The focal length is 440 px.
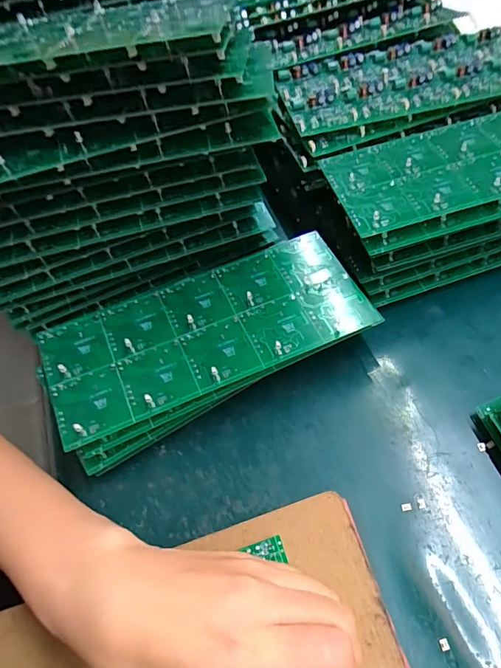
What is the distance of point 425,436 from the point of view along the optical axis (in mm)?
288

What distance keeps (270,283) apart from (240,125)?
0.328ft

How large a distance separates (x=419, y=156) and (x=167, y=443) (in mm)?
302

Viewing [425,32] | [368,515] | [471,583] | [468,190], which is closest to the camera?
[471,583]

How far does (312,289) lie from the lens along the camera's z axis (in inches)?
13.57

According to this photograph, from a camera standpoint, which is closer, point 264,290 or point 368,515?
point 368,515

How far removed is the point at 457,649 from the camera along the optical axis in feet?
0.640

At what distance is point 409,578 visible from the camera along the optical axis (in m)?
0.226

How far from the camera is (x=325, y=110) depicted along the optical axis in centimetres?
43.2

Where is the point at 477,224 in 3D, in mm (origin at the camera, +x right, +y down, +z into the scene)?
(174, -79, 336)

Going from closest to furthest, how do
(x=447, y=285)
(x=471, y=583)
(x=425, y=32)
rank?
(x=471, y=583) → (x=447, y=285) → (x=425, y=32)

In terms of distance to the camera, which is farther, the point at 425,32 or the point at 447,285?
the point at 425,32

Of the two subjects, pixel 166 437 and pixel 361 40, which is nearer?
pixel 166 437

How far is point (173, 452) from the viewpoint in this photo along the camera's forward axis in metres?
0.318

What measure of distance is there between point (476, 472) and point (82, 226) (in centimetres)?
32.7

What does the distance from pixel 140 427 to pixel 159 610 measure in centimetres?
15.0

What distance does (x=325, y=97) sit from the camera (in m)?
0.437

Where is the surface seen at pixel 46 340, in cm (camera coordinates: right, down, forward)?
(-14.4, 1.3, 35.6)

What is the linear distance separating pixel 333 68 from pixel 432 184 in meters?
0.189

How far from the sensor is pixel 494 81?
1.395 ft

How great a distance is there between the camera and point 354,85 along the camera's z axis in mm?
448

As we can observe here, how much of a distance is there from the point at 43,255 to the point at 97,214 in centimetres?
5.1

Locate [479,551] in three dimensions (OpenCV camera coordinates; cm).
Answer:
(14.2, 13.4, 22.8)
